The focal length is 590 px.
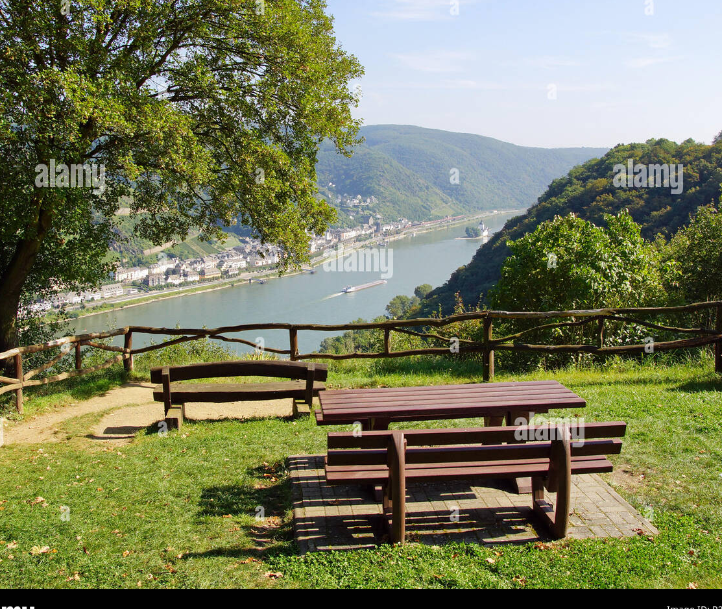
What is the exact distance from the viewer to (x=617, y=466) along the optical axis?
5.71 metres

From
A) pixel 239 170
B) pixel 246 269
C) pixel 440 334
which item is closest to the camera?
pixel 239 170

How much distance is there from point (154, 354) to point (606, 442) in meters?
8.94

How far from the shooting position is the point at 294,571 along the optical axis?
396 centimetres

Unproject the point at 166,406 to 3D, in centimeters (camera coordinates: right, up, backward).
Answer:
(-249, -130, -751)

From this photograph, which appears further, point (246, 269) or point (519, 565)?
point (246, 269)

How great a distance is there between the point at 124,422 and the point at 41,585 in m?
4.07

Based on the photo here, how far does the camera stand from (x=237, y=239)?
6282 cm

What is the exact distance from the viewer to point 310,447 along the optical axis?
653 cm

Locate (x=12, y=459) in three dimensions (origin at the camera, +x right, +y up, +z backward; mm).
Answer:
(-3953, -1757, -6661)

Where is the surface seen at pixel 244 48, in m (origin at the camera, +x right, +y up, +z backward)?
(-2.00, 4.38, -9.94)

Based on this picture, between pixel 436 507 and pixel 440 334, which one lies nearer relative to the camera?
pixel 436 507

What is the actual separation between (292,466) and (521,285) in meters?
7.02

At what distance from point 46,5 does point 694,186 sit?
117 ft

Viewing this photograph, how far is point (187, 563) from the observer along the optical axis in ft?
13.5

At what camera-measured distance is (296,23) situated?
963 centimetres

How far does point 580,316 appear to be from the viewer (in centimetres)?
1000

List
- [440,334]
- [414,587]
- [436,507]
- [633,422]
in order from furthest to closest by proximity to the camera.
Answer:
[440,334] > [633,422] > [436,507] > [414,587]

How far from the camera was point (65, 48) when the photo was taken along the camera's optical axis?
8042mm

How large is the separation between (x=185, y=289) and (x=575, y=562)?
149 ft

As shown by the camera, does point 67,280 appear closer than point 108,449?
No

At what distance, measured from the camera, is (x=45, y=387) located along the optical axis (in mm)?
9576

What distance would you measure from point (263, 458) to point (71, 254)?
624cm
